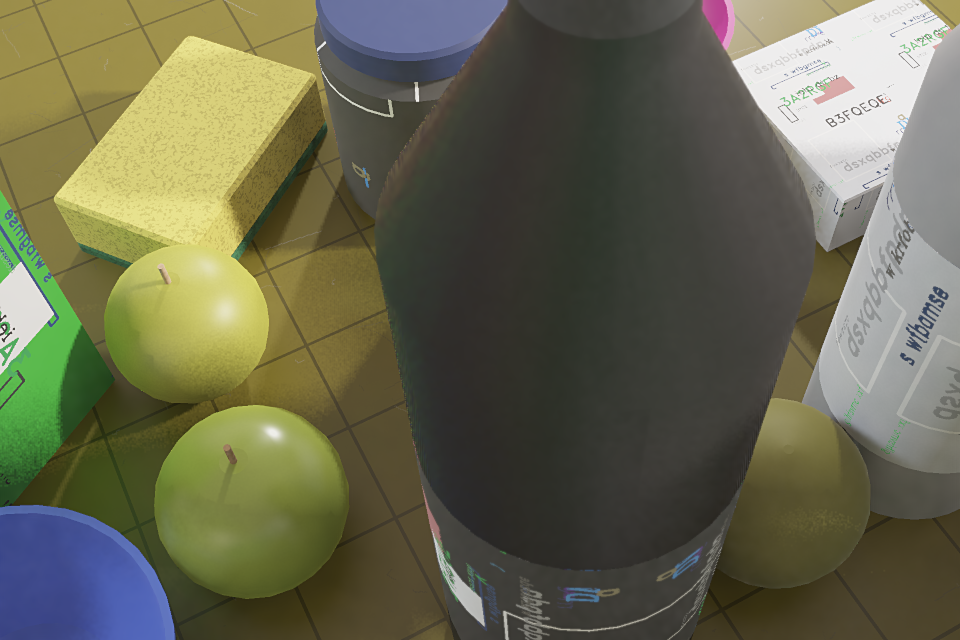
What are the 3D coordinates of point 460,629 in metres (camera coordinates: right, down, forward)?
(-0.006, 0.099, 0.373)

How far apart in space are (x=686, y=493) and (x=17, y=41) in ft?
1.62

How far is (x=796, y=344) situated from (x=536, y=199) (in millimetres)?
320

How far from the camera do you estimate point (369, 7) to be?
451 millimetres

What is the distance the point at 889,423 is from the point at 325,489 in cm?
19.4

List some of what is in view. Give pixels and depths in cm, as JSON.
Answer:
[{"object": "sponge", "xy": [195, 156], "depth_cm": 50.9}]

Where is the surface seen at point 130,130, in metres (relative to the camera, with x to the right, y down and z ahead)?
(-0.156, -0.084, 0.520)

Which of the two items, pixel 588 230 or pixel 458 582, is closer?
pixel 588 230

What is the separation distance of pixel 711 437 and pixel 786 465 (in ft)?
0.54

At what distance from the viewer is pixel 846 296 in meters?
0.40

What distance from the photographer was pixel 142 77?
0.59 m

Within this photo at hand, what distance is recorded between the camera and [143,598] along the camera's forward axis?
0.41 m

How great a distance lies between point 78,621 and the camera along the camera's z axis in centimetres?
42.9

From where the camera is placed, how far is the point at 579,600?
29.2 cm

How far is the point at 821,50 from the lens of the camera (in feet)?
1.74

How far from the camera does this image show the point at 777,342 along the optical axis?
8.64 inches

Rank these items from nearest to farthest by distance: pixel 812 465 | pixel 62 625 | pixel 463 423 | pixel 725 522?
pixel 463 423 → pixel 725 522 → pixel 812 465 → pixel 62 625
